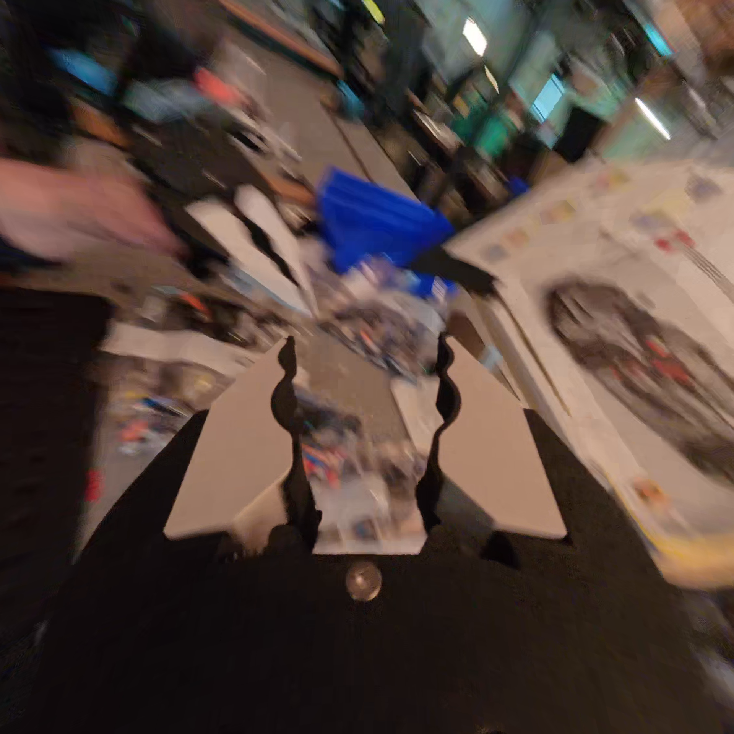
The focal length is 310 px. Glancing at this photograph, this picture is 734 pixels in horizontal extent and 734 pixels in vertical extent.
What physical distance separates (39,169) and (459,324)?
0.62 metres

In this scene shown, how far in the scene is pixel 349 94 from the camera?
120.5cm

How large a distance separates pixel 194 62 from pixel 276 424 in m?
0.20

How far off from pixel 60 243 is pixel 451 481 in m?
0.34

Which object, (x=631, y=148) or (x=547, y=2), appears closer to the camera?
(x=547, y=2)

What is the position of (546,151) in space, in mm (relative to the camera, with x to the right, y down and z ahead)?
(1041, -1247, 1782)

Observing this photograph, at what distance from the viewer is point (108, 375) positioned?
28.7 centimetres

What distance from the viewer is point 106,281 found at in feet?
1.16

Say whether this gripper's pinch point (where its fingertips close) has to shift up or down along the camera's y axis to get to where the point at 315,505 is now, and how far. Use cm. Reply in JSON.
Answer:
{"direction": "down", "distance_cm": 14.8}

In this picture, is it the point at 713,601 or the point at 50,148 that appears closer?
the point at 713,601

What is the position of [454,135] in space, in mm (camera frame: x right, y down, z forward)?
(755, -1988, 2649)

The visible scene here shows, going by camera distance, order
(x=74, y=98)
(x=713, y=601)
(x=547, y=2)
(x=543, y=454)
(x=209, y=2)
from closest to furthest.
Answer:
(x=543, y=454) → (x=209, y=2) → (x=713, y=601) → (x=74, y=98) → (x=547, y=2)

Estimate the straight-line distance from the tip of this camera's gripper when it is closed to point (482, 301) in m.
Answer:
0.28

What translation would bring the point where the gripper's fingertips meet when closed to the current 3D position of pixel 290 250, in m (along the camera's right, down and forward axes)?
(-0.063, -0.080, 0.098)

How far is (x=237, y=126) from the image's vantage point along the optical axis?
0.61 meters

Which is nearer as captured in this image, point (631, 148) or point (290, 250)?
point (290, 250)

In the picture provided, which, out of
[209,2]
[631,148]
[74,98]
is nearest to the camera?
[209,2]

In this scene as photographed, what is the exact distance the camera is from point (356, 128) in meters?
1.16

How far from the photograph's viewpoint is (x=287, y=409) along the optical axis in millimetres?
99

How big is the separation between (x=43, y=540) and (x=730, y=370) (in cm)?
52.0

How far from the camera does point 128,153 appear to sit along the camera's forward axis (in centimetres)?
19.8

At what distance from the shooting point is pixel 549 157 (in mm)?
1777

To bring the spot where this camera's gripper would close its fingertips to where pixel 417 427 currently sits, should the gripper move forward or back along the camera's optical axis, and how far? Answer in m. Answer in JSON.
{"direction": "forward", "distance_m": 0.273}

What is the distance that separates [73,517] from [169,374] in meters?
0.14

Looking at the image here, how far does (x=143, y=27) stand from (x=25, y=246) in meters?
0.20

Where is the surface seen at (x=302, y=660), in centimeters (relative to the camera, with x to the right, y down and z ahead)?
(-0.9, 3.9, 4.1)

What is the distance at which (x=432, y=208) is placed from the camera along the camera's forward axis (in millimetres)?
1051
